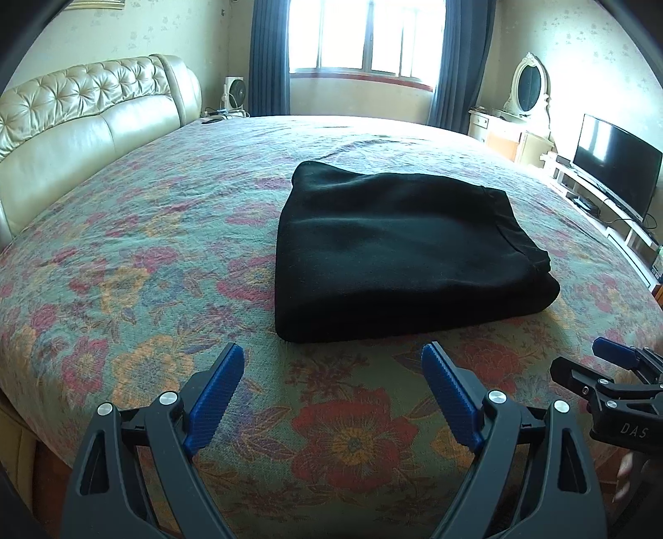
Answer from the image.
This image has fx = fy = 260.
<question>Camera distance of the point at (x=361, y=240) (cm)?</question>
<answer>Roughly 19.3 centimetres</answer>
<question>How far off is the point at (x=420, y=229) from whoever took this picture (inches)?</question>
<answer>Roughly 8.6 inches</answer>
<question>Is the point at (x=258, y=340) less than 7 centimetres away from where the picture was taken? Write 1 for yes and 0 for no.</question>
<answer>0</answer>
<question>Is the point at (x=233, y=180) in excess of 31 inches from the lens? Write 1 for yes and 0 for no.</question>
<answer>0</answer>
